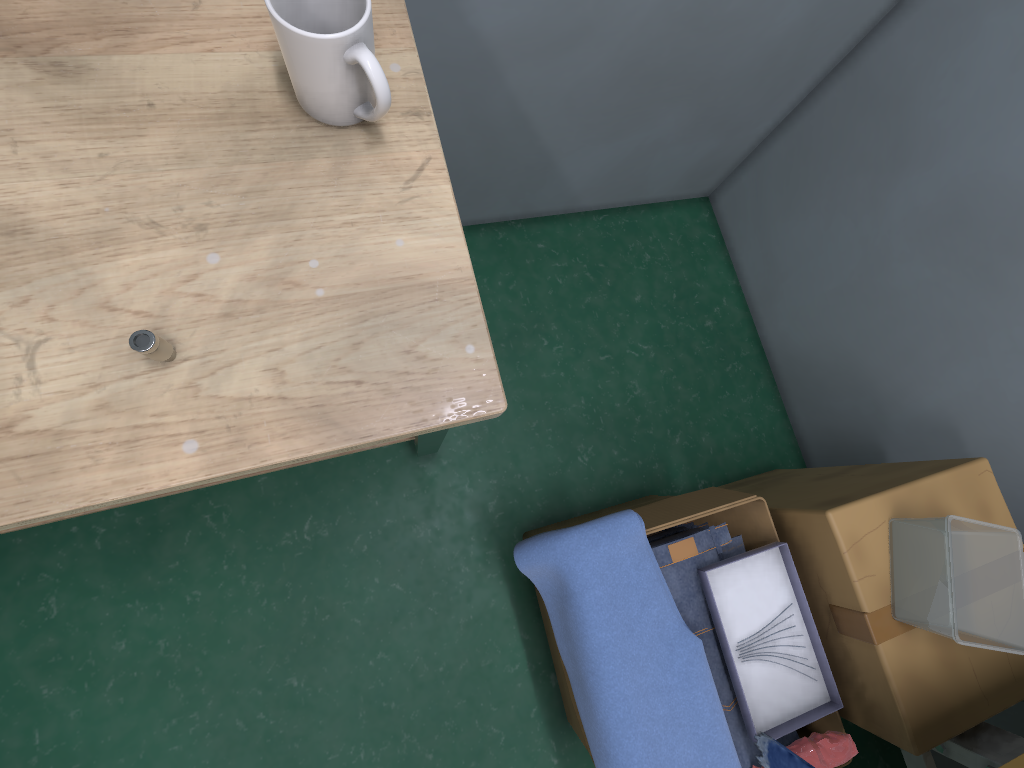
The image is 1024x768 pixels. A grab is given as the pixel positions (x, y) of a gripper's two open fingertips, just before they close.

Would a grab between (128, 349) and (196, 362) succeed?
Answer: Yes

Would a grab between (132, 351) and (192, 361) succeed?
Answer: Yes

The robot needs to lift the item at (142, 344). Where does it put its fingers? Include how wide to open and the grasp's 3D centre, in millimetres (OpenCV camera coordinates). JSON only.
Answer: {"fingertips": [[146, 373], [181, 332]], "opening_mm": 39, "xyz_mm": [-271, -24, 360]}

